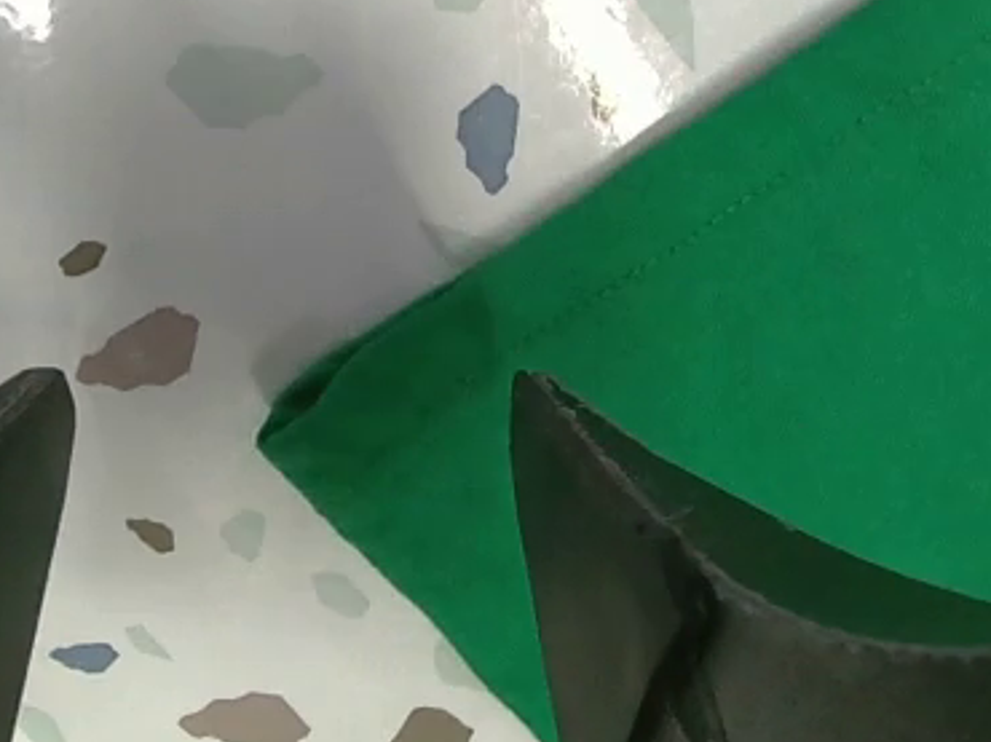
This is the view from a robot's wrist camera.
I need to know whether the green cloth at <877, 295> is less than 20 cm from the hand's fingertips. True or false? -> True.
